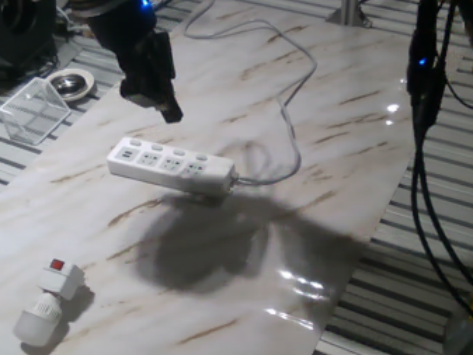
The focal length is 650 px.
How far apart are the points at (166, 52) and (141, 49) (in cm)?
6.3
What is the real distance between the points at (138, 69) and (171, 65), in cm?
8.1
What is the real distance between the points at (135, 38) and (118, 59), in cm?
3.4
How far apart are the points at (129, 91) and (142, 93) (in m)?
0.016
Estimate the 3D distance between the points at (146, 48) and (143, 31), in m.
0.043
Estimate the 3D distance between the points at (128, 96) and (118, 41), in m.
0.063
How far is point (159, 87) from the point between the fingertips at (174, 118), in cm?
6.2
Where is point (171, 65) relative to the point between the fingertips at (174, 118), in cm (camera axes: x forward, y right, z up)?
-2.2, -0.1, 6.4
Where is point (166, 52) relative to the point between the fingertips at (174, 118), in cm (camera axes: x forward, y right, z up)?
-2.9, -0.7, 7.8
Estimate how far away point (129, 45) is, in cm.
73.7
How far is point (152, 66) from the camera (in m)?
0.774
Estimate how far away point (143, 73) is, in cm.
77.0
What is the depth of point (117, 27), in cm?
72.1
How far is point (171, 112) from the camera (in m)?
0.830
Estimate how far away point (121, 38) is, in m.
0.730
